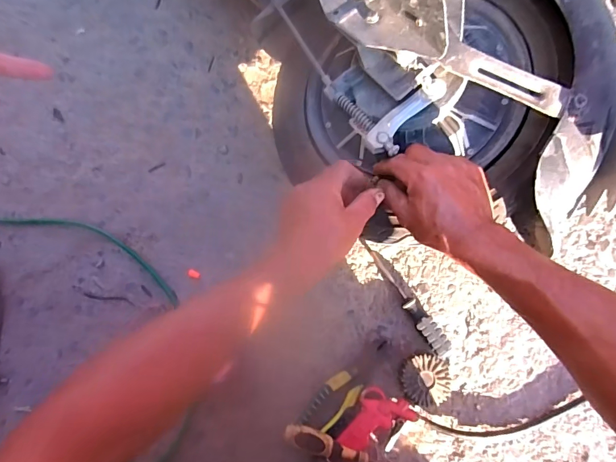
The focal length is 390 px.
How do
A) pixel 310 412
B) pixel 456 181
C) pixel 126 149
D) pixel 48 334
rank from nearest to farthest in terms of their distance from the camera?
pixel 456 181, pixel 310 412, pixel 48 334, pixel 126 149

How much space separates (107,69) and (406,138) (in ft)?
1.971

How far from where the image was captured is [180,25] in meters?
0.760

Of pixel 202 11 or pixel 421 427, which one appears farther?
pixel 202 11

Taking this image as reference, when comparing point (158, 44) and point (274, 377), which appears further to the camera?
point (158, 44)

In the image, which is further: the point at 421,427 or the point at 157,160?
the point at 157,160

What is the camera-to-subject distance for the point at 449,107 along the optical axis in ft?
1.431

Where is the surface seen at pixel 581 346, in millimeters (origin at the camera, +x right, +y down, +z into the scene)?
(204, 86, 290)

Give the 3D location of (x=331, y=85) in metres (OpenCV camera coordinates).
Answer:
(0.027, -0.169, 0.450)

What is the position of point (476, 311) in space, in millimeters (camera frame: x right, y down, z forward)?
(260, 124, 602)

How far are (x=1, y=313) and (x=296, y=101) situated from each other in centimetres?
58.4

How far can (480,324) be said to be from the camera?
0.596m

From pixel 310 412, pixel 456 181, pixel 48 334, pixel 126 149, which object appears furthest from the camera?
pixel 126 149

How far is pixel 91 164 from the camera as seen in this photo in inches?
27.28

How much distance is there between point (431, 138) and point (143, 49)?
59.4 centimetres

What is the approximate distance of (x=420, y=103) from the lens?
1.369 feet

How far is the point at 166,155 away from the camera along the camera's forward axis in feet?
2.268

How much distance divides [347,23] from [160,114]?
439 mm

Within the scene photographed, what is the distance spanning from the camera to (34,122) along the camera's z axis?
28.34 inches

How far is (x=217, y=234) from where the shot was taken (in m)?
0.653

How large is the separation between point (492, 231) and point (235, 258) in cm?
40.3

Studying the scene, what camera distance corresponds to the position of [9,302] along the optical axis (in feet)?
2.092

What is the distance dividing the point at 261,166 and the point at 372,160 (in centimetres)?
25.9
